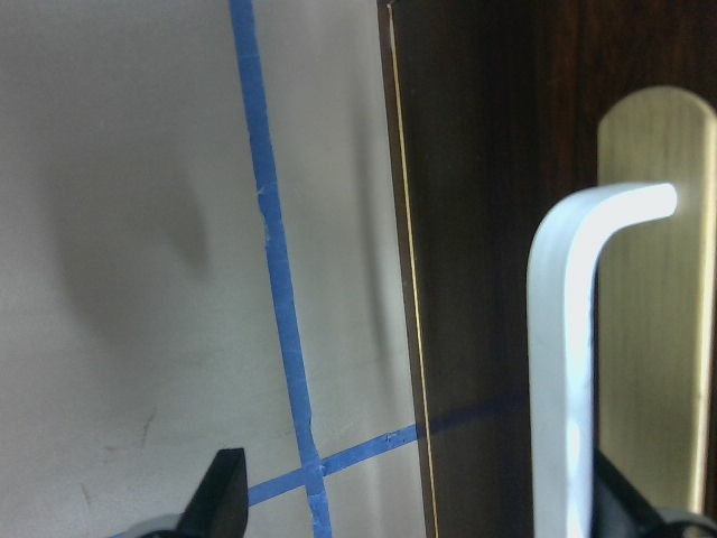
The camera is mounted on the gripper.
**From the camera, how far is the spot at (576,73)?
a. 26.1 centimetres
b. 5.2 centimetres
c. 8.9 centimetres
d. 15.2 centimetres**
d

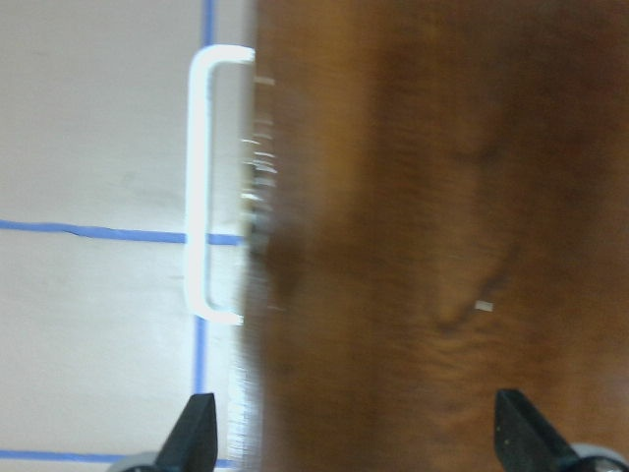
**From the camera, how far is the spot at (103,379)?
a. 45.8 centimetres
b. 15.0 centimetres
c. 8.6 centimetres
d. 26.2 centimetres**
a

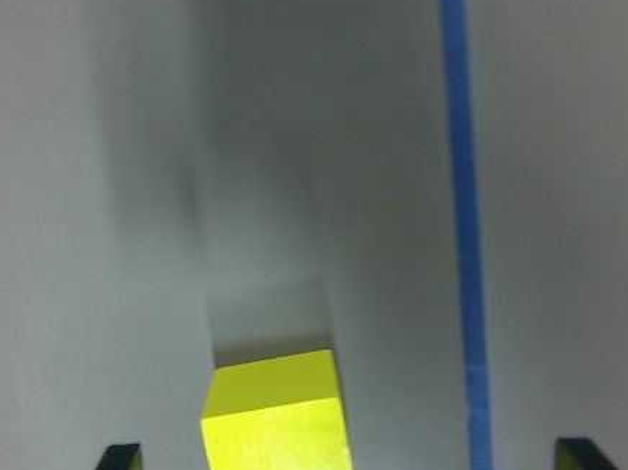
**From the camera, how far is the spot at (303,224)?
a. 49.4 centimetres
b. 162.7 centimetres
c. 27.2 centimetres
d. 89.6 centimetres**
c

